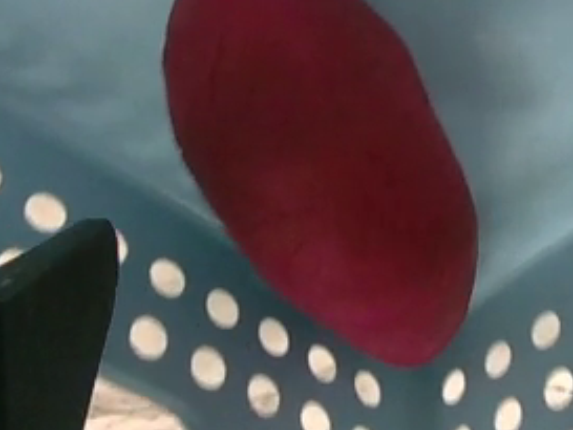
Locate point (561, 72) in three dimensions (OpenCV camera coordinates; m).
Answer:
(0.057, -0.030, 0.165)

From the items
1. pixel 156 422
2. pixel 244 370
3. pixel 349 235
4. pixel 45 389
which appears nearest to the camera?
pixel 45 389

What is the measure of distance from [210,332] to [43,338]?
0.069 meters

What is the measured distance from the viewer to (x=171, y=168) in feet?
0.629

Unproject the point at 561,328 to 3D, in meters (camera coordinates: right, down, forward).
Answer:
(0.064, 0.026, 0.189)

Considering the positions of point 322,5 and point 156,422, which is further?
point 156,422

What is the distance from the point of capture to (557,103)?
0.561 feet

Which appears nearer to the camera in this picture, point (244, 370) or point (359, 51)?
point (359, 51)

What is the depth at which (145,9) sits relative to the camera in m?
0.165

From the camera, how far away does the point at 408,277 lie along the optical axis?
15.4 centimetres

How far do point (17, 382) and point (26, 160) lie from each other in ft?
0.251

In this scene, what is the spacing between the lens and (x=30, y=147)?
18.2 cm

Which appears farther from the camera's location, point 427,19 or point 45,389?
point 427,19

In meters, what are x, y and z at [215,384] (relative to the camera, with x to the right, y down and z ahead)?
(-0.015, 0.036, 0.182)

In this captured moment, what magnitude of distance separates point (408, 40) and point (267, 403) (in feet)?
0.280

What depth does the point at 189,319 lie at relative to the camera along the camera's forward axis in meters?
0.186

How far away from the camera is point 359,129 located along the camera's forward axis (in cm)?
14.2

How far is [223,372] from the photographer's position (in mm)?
185

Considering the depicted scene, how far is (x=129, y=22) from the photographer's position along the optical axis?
0.167 meters

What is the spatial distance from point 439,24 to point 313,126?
40 millimetres

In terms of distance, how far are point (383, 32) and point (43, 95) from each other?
7.7 centimetres

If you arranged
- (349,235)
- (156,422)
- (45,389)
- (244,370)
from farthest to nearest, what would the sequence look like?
(156,422)
(244,370)
(349,235)
(45,389)

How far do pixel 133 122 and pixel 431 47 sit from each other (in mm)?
67
